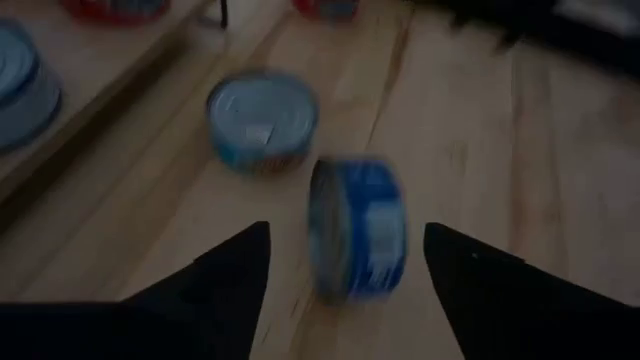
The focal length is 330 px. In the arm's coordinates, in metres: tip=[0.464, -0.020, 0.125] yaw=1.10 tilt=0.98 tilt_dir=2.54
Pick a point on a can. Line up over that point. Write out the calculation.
Can: pixel (360, 240)
Where the gripper would land: (302, 321)
Gap right in the image ≈ 0.017 m
Gap up in the image ≈ 0.020 m
Image right, in the arm's axes = (cos(yaw), sin(yaw)) = (cos(1.10), sin(1.10)) = (0.454, 0.891)
Image up, in the arm's axes = (-sin(yaw), cos(yaw)) = (-0.891, 0.454)
Move = gap right * image right + gap up * image up = 0.017 * (0.454, 0.891) + 0.020 * (-0.891, 0.454) = (-0.010, 0.024) m
Goal = tip + move = (0.464, -0.020) + (-0.010, 0.024) = (0.454, 0.004) m
Distance to move = sqrt((-0.010)^2 + 0.024^2) = 0.026 m
Lined up before the move (within 0.02 m)? 0.026 >= 0.02, so no
